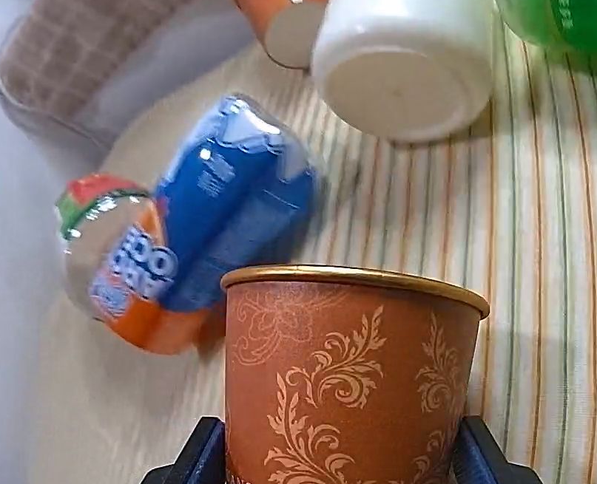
farther item, the surface at (545,307) vs the surface at (92,411): The surface at (92,411).
shallower of the surface at (100,158) and the surface at (185,228): The surface at (185,228).
the surface at (68,406) depth value: 347 mm.
distance camera to the surface at (582,224): 131 mm.
range to the surface at (305,393): 84 mm.
